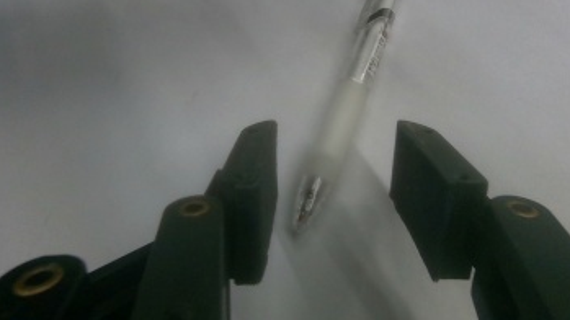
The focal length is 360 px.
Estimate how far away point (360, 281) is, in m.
0.10
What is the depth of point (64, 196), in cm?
11.0
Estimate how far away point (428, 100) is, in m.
0.13
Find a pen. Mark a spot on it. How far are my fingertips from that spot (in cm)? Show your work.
Where the fingertips would meet: pixel (331, 145), depth ≈ 11.2 cm
Pen: pixel (325, 154), depth ≈ 11.2 cm
Ahead = object depth - fingertip depth = 11.2 - 11.2 = 0.0 cm
Right of the fingertips ≈ -0.2 cm
Down from the fingertips ≈ 0.3 cm
Straight-line distance = √(ahead² + right² + down²) = √(0.0² + (-0.2)² + 0.3²) = 0.4 cm
